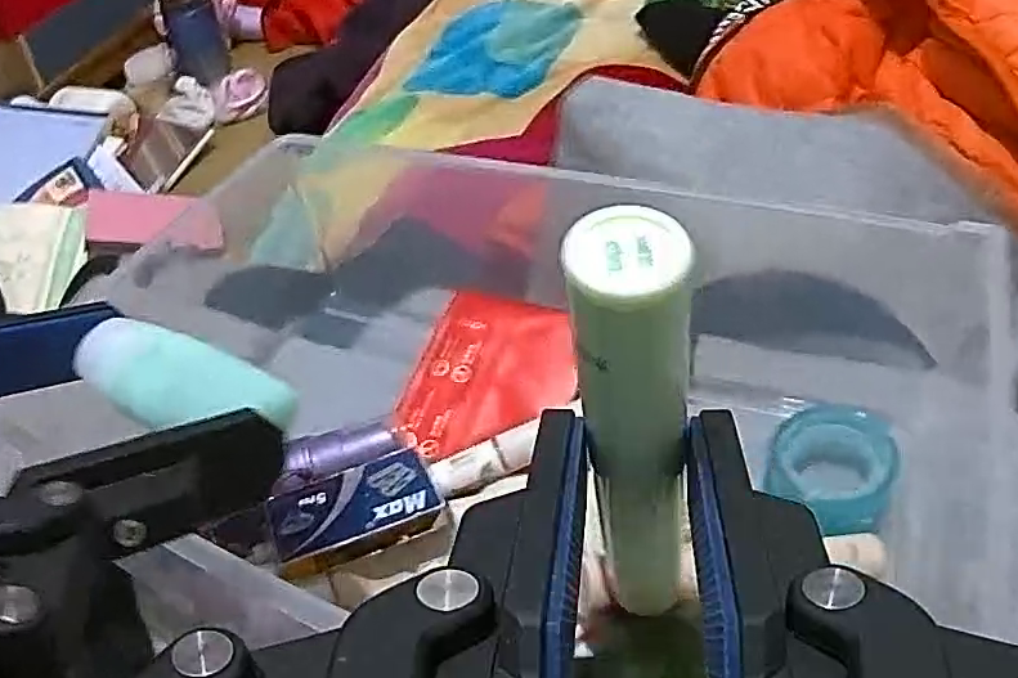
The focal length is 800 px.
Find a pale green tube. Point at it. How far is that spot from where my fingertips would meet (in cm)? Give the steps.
Where the fingertips would meet: pixel (630, 462), depth: about 12.9 cm
Pale green tube: pixel (628, 261), depth: about 9.3 cm
Ahead = object depth - fingertip depth = 9.3 - 12.9 = -3.6 cm
Right of the fingertips: about -0.1 cm
Down from the fingertips: about -3.4 cm
Straight-line distance = sqrt(ahead^2 + right^2 + down^2) = sqrt((-3.6)^2 + (-0.1)^2 + (-3.4)^2) = 5.0 cm
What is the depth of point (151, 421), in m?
0.146
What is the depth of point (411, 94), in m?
0.622
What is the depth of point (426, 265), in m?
0.288
